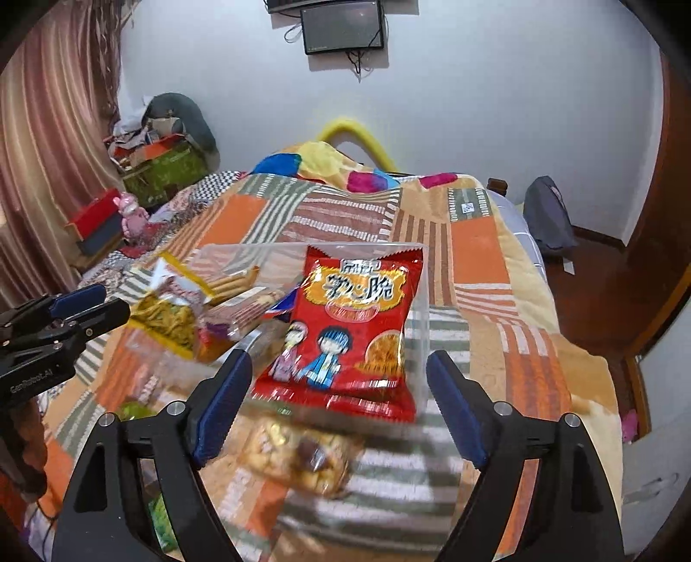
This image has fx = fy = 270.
I want the one farther from the camera, the spot at pixel <520, 336> or the spot at pixel <391, 182>. Return JSON. Answer: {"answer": "spot at pixel <391, 182>"}
What's the distance from my viewpoint to the spot at pixel <147, 142>? In inches, please. Return JSON. Answer: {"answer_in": 45.4}
Given the spot at pixel <486, 139> and the spot at pixel <430, 489>, return the one closer to the camera. Return JSON. Answer: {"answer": "spot at pixel <430, 489>"}
Estimate the camera's range to the spot at pixel <122, 230>. In inches, please. Return JSON. Answer: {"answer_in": 33.3}
Please tell me the depth of the spot at pixel <375, 73> as seen from the camera. In inches, please. Return JSON. Answer: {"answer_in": 39.9}
